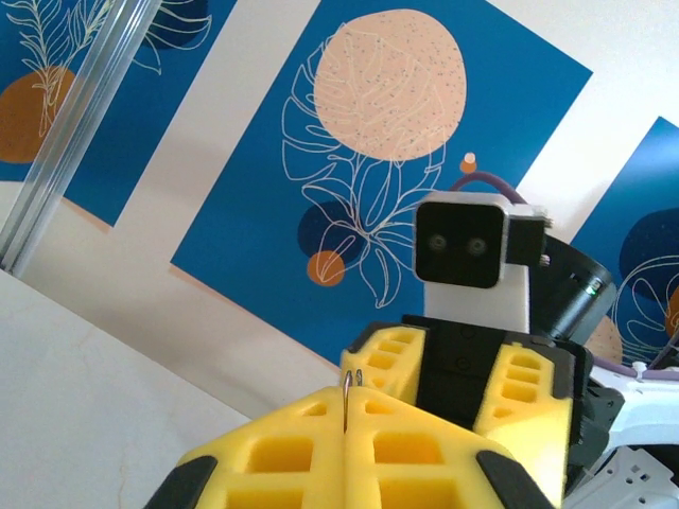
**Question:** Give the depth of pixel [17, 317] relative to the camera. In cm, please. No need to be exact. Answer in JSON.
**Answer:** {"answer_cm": 57}

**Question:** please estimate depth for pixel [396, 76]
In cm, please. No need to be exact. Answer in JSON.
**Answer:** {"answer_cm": 65}

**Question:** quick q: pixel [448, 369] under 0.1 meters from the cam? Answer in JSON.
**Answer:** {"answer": false}

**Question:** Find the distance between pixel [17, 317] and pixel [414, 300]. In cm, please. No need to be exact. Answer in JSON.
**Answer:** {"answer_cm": 58}

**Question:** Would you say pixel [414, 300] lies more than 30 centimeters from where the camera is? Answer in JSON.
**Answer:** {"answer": true}

